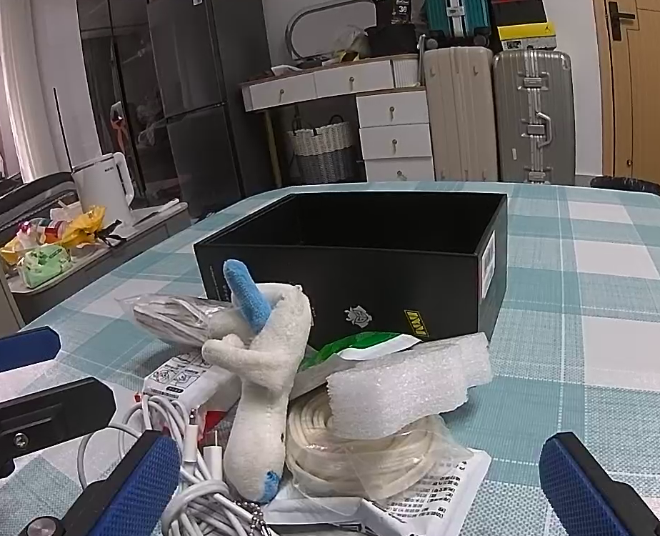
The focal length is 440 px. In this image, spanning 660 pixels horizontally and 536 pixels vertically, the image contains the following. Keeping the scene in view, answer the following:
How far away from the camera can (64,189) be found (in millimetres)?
1813

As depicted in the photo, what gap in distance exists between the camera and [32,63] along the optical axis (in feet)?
9.09

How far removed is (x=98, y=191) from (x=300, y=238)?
1.00 m

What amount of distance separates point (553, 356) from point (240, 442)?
7.07 inches

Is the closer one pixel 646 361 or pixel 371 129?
pixel 646 361

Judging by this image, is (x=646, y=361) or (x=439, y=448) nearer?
(x=439, y=448)

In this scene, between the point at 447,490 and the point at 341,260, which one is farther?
the point at 341,260

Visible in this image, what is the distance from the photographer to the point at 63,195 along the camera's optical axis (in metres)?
1.79

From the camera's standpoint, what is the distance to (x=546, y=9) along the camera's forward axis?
178.7 cm

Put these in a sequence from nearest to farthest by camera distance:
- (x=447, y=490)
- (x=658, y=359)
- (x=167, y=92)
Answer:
(x=447, y=490), (x=658, y=359), (x=167, y=92)

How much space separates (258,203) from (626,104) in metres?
2.13

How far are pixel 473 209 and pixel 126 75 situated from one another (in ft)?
9.85

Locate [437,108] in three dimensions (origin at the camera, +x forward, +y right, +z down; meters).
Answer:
(1.850, 0.471, -0.726)

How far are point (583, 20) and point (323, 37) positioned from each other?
4.696 feet

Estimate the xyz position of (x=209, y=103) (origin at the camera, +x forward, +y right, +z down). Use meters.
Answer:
(2.321, -0.691, -0.943)

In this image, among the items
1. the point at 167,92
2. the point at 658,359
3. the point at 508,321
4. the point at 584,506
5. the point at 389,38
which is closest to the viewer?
the point at 584,506

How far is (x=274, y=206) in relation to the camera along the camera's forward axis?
13.51 inches

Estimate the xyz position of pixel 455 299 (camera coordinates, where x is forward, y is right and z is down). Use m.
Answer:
(0.210, 0.062, 0.015)

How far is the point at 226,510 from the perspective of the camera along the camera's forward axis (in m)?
0.15

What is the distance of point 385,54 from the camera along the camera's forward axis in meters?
1.90

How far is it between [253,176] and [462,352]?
95.19 inches

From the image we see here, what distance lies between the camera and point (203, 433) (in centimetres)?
19.9

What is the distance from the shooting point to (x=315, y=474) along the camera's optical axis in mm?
150
